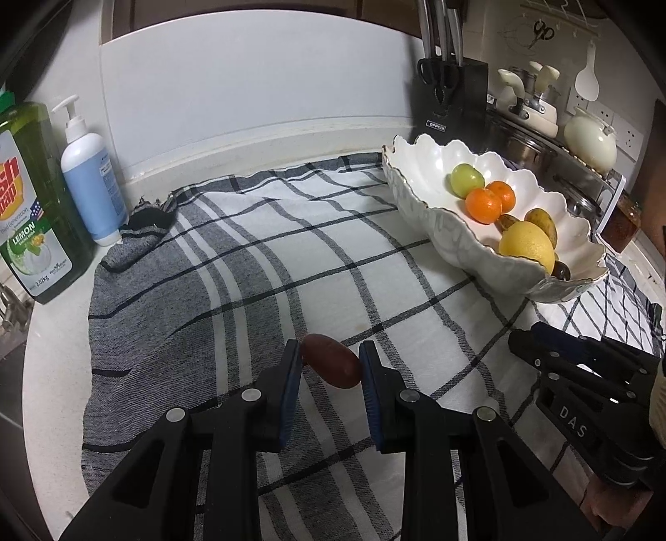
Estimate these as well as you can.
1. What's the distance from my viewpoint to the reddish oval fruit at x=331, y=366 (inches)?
4.3 in
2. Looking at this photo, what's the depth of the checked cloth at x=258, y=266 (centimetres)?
20.6 cm
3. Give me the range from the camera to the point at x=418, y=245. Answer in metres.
0.237 m
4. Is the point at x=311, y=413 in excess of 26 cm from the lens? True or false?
False
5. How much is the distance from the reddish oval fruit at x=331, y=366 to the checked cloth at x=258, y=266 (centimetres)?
12.4 cm
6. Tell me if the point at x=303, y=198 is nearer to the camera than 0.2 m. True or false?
False
